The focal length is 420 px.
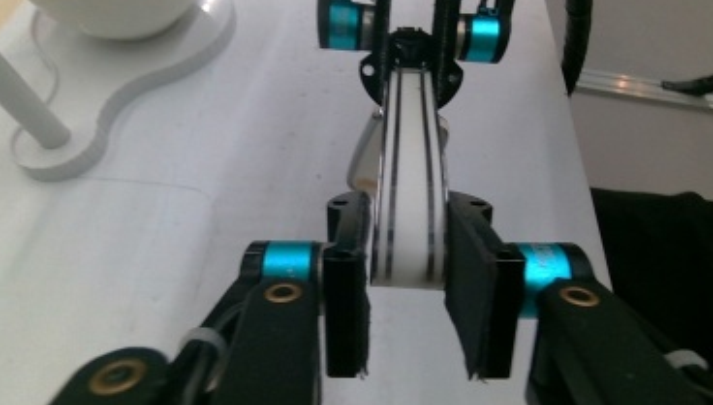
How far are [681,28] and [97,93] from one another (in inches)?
66.39

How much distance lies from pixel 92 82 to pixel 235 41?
0.392 feet

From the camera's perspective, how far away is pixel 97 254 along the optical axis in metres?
0.271

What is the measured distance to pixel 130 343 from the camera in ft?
0.804

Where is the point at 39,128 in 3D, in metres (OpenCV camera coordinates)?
(-0.212, -0.049, 0.284)

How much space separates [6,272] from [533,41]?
1.475ft

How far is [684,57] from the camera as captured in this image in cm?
127.8

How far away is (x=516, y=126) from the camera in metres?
0.337

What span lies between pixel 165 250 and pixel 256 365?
0.247m

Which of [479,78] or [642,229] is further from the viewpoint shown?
[642,229]

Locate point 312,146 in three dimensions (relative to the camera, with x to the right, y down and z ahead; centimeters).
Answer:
(-3.3, -4.3, 32.1)

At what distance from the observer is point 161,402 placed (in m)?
0.054

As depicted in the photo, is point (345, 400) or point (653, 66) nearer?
point (345, 400)

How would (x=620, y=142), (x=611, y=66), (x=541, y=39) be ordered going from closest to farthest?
(x=541, y=39) → (x=620, y=142) → (x=611, y=66)

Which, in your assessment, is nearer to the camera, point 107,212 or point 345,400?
point 345,400

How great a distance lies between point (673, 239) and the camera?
406mm

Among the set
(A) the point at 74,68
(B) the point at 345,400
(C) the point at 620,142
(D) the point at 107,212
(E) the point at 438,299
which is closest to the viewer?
(B) the point at 345,400

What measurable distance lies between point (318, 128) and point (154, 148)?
12.3 centimetres

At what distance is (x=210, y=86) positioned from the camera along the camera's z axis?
34.9 cm

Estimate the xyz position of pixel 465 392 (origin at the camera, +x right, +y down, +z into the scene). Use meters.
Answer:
(0.062, 0.108, 0.235)

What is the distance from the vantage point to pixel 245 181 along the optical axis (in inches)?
11.92

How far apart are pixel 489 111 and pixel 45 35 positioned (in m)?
0.376

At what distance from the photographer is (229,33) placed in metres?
0.377
